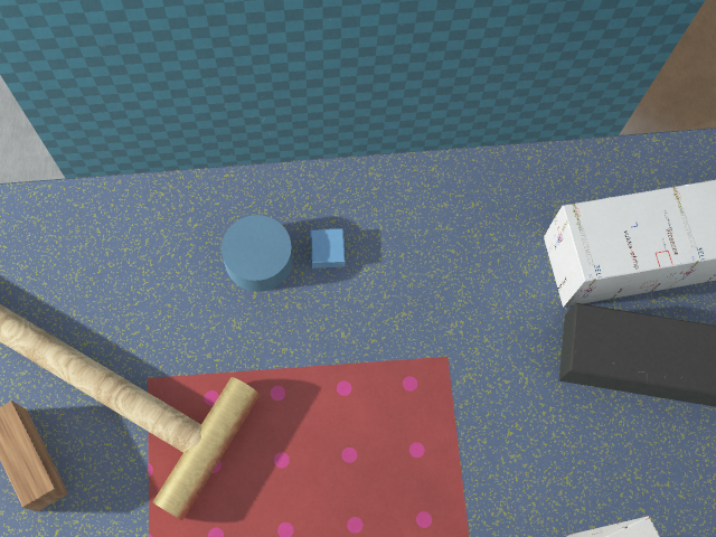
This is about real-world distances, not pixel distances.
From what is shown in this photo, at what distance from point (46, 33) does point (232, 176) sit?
496mm

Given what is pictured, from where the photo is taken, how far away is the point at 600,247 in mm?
711

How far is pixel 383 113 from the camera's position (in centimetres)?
143.1

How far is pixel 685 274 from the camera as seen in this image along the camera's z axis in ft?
2.43

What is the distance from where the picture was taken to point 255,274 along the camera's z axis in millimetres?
736

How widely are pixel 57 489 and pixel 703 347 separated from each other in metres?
0.50

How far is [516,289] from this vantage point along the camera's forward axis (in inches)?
30.30

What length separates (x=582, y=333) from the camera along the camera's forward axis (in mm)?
720

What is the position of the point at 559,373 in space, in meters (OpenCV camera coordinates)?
(0.162, 0.084, 0.745)

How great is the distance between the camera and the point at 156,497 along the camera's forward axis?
685 mm

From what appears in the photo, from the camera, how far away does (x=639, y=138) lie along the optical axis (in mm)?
820

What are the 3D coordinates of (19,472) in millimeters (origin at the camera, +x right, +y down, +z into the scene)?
(-248, 149, 671)

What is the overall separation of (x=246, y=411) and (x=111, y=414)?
0.11 meters

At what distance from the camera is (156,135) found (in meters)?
1.42

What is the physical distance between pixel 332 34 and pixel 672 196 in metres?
0.61

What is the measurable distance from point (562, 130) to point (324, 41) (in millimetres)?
505

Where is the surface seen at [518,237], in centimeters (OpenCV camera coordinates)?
(13.6, -2.6, 78.5)

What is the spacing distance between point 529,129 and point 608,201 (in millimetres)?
833
